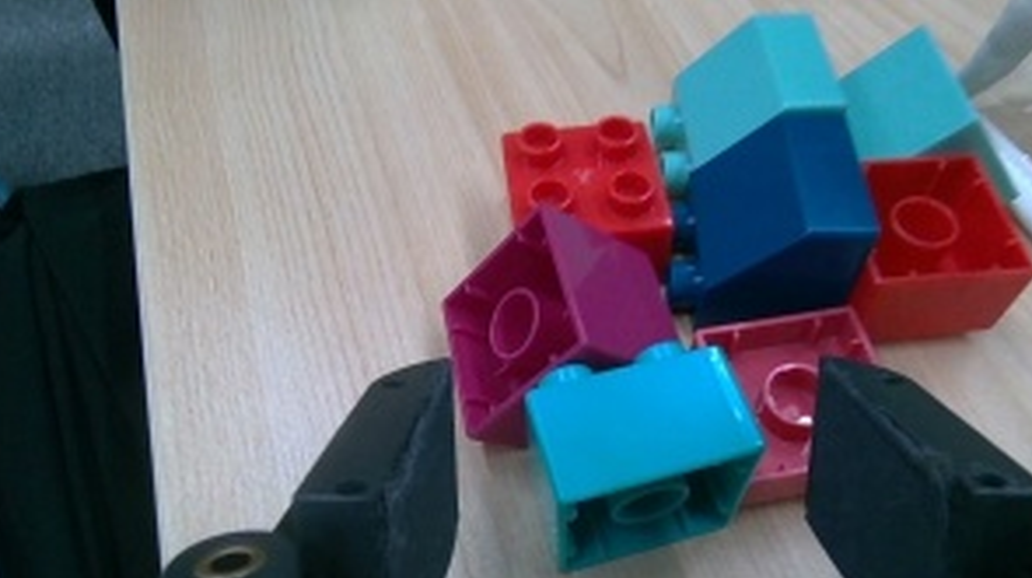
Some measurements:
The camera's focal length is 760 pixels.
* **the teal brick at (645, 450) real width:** 3.1 cm
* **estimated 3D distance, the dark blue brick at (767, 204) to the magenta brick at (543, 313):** 4.9 cm
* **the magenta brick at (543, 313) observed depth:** 12.8 cm
